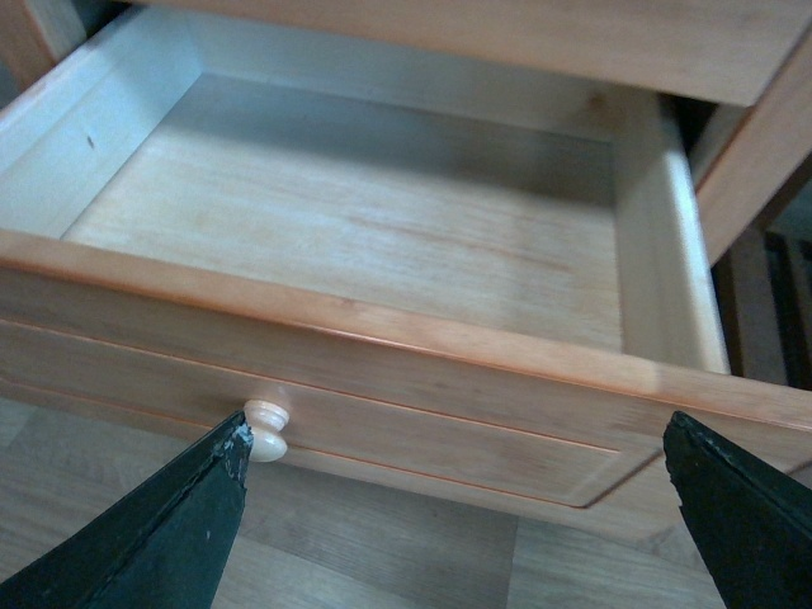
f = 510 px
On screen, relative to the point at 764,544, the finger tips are higher.
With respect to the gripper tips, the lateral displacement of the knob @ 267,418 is 6.3 centimetres left.
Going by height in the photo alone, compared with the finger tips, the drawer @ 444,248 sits higher.
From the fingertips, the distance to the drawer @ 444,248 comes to 22.5 centimetres.
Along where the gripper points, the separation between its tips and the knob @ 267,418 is 7.3 centimetres.
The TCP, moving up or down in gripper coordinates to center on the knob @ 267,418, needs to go 6.5 centimetres down.
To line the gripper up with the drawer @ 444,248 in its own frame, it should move 1.5 centimetres right and 5.4 centimetres down.
